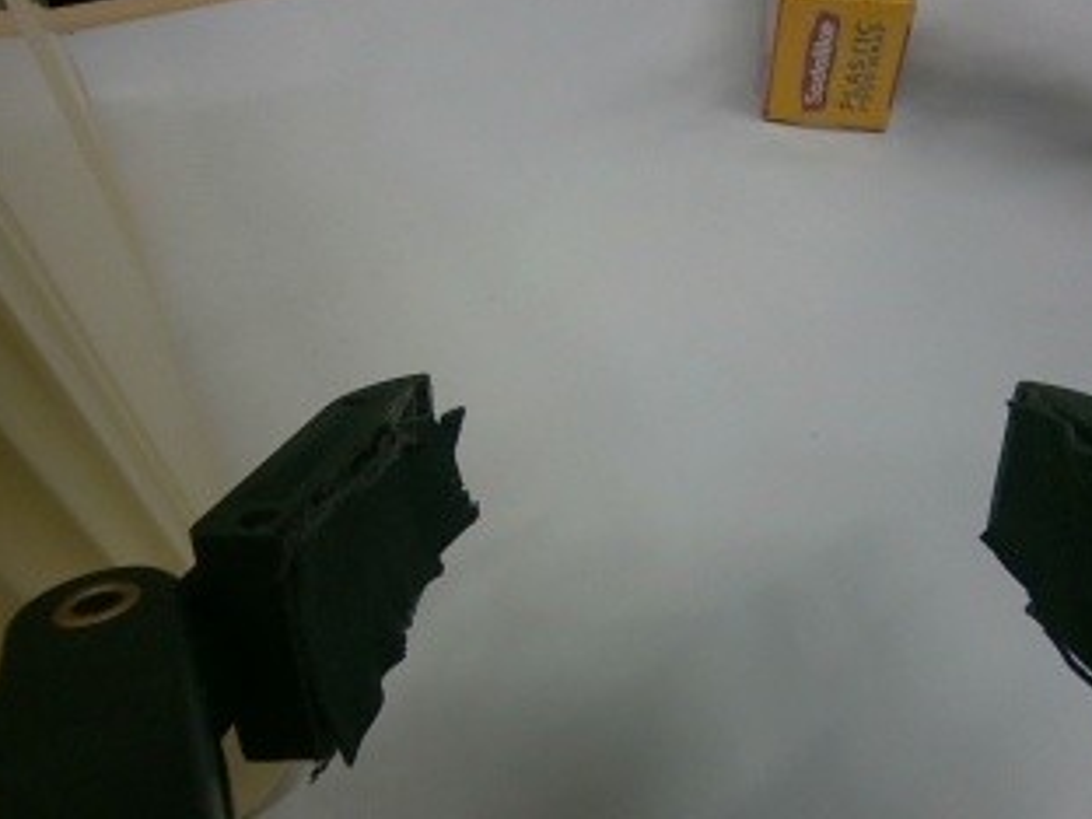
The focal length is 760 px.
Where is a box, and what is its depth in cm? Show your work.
Position in the image: (834, 19)
Edges: (769, 51), (902, 55)
Size in the image = sqrt((902 - 769)**2 + (55 - 51)**2) = 133 px
Physical size ~ 5.2 cm
Depth = focal length * physical size / size in the image = 760 * 5.2 / 133 = 29.7 cm
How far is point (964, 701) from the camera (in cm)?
16.1
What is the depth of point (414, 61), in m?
0.355
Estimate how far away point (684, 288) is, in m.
0.250
